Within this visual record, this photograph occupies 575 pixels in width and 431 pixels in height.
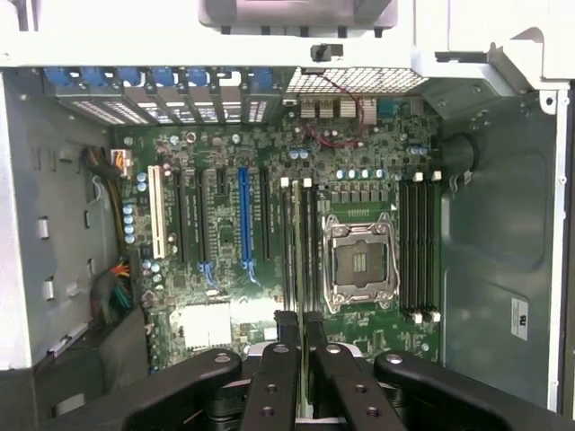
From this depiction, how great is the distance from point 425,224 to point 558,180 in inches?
6.03

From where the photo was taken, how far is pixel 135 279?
1.057 feet

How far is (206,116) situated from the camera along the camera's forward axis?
308mm

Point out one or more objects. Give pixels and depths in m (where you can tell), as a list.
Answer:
- ram (297,233)
- socket (359,261): 0.369 m

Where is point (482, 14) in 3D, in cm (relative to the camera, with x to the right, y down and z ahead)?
(21.8, -22.9, 39.0)

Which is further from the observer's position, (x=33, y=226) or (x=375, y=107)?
(x=375, y=107)

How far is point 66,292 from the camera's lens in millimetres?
241

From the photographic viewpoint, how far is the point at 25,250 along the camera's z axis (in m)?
0.199

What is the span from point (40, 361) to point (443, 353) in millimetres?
370

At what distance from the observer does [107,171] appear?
0.911 feet

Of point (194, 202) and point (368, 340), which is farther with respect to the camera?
point (368, 340)

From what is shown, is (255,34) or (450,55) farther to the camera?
(255,34)

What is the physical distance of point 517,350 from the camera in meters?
0.275

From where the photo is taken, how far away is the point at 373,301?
14.65 inches

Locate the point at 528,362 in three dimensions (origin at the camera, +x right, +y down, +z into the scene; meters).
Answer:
(0.181, 0.107, 0.261)

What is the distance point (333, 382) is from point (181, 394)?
1.48 inches

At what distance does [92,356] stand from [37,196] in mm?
107

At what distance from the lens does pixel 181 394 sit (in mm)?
86
